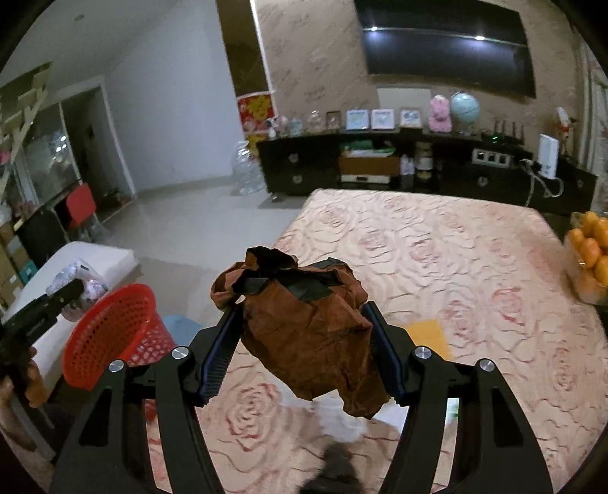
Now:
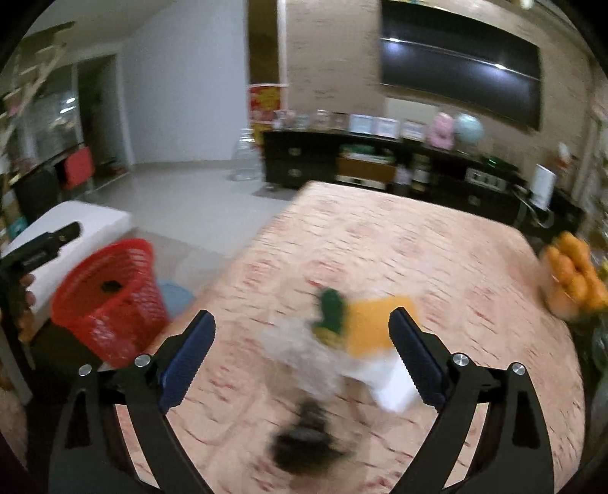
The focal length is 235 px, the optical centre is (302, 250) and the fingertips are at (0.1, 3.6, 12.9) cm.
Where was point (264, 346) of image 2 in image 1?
[282, 391]
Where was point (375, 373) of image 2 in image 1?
[398, 411]
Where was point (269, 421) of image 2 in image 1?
[295, 467]
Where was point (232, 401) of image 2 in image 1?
[254, 450]
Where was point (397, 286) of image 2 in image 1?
[418, 300]
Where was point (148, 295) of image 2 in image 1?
[153, 343]
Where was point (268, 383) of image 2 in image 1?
[290, 429]
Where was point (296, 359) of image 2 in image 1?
[316, 402]
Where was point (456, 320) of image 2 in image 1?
[484, 329]
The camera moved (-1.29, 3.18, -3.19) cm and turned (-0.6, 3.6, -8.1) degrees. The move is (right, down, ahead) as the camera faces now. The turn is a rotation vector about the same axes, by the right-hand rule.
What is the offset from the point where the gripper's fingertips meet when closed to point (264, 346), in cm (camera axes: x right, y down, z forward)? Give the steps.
In image 1: (282, 391)
Lens distortion: too large to triangulate
Estimated depth ≈ 25.0 cm
Right of the camera ≈ -4.3 cm
Down from the camera ≈ 11.0 cm
From the fingertips = (right, down, depth) - fingertips = (-4.3, 11.0, 25.0) - (0.1, 3.6, 12.9) = (-4.4, 7.4, 12.1) cm
Would the fingertips close on that exact spot? no
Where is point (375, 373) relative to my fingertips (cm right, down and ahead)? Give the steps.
In image 1: (398, 411)
Lens distortion: too large to triangulate
Estimated depth ≈ 18.9 cm
Right of the camera ≈ 6.8 cm
Down from the camera ≈ 11.5 cm
From the fingertips = (right, down, depth) - fingertips = (6.8, 11.5, 18.9) - (0.1, 3.6, 12.9) = (6.7, 7.9, 6.0) cm
Would the fingertips close on that exact spot? no
